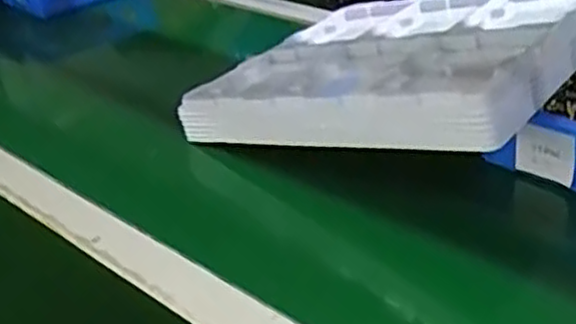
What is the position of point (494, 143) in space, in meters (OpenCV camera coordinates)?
(0.136, -0.012, 0.485)

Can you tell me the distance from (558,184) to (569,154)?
2.9cm

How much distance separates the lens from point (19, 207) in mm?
617

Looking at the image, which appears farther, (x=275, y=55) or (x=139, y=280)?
(x=275, y=55)

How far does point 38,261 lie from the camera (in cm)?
65.3

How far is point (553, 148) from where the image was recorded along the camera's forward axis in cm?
56.5

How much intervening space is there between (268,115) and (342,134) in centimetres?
7.9

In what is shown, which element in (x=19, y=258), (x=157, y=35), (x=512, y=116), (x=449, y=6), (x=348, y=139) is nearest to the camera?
(x=512, y=116)

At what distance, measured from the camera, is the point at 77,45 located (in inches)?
47.18

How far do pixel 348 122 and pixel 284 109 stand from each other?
0.203 feet

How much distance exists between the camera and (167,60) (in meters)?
1.801

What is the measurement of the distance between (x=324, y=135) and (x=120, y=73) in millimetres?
1244

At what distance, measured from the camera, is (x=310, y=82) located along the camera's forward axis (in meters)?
0.652

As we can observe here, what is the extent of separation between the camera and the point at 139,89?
70.76 inches

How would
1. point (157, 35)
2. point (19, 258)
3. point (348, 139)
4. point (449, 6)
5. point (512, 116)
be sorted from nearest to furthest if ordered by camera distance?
point (512, 116)
point (348, 139)
point (19, 258)
point (449, 6)
point (157, 35)

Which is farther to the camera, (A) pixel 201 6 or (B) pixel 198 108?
(A) pixel 201 6

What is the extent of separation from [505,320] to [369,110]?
202 millimetres

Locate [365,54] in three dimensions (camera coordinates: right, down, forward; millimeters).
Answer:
(72, -100, 690)

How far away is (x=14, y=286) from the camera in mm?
651

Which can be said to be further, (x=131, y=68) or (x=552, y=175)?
(x=131, y=68)

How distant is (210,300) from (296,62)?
1.030 ft

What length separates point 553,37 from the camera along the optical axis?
1.838 ft

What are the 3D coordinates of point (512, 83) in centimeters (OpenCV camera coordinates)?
(14.9, -5.2, 48.8)
